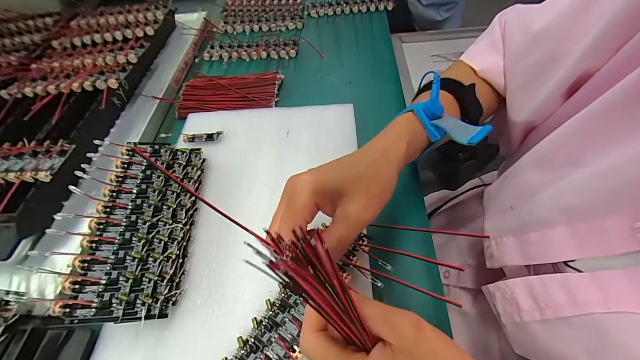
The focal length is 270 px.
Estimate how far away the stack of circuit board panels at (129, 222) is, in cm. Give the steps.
Opposite edges: (135, 142), (135, 320)
True size ≈ 15.9 cm
Apparent size = 320 − 142 = 178 px
Distance = focal length × true size / apparent size = 270 × 15.9 / 178 = 24.1 cm
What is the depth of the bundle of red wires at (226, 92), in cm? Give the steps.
Opposite edges: (152, 97), (283, 80)
True size ≈ 18.2 cm
Apparent size = √((283 − 152)² + (97 − 80)²) = 132 px
Distance = focal length × true size / apparent size = 270 × 18.2 / 132 = 37.2 cm
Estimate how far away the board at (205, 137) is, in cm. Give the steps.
Opposite edges: (182, 137), (222, 134)
True size ≈ 4.9 cm
Apparent size = √((222 − 182)² + (137 − 134)²) = 40 px
Distance = focal length × true size / apparent size = 270 × 4.9 / 40 = 33.1 cm
